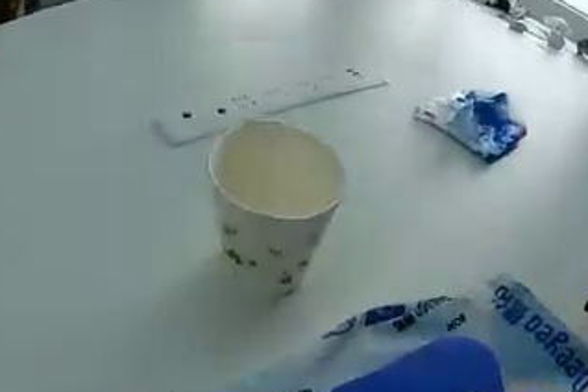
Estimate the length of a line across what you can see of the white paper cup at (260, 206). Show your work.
Physical span ≈ 8.0 cm
Opposite edges: (233, 264), (298, 129)
Span in pixels = √((298 − 233)² + (264 − 129)²) = 150 px
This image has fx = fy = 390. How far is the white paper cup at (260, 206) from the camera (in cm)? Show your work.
Distance from the camera = focal length × physical span ÷ span in pixels = 390 × 8.0 ÷ 150 = 20.8 cm
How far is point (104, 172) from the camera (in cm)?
27.1
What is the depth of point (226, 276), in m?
0.23
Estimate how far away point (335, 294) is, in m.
0.24
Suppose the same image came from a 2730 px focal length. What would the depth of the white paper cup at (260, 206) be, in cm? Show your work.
Distance from the camera = focal length × physical span ÷ span in pixels = 2730 × 8.0 ÷ 150 = 145.6 cm
